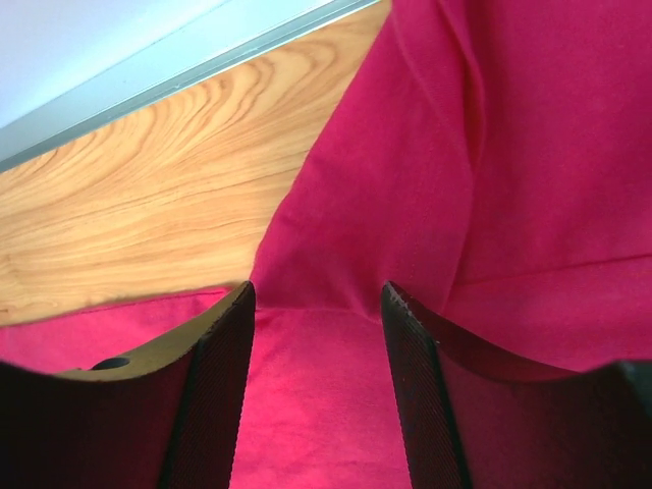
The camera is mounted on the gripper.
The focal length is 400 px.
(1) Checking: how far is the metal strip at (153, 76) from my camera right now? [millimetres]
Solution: ~211 mm.
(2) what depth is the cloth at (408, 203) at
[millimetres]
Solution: ~145 mm.
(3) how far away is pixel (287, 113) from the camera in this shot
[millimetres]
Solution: ~165 mm.
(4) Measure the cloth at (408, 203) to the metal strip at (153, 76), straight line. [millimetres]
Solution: ~159 mm.
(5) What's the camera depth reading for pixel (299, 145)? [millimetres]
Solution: ~165 mm.
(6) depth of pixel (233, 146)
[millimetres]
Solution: ~180 mm.
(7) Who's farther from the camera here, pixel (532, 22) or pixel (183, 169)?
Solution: Pixel (183, 169).
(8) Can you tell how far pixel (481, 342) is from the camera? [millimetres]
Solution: ~90 mm.
